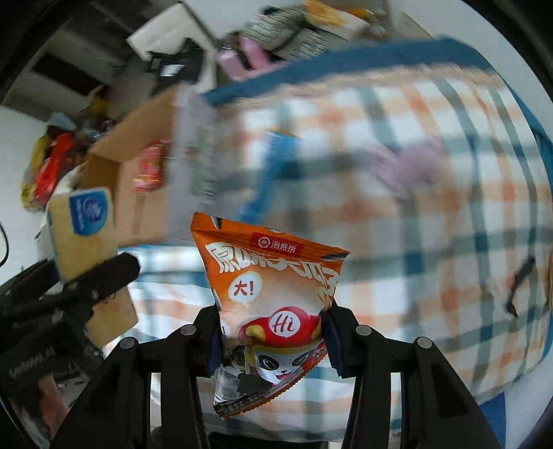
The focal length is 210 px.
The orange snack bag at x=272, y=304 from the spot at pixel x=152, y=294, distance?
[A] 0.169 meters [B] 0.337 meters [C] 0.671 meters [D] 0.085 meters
B
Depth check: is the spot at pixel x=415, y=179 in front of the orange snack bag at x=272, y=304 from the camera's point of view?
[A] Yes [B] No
B
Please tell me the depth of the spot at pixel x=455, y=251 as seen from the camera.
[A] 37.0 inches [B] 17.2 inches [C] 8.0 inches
C
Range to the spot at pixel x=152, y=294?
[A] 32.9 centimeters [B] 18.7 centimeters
A
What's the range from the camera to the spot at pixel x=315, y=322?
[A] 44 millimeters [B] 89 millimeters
B
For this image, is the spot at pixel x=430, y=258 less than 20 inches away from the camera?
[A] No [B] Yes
B
